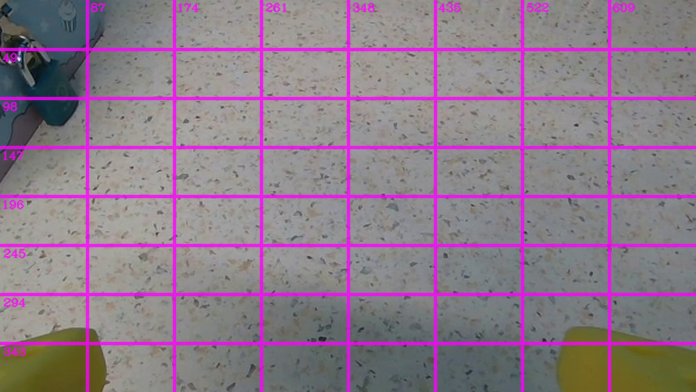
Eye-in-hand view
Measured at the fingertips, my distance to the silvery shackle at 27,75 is 206 mm.
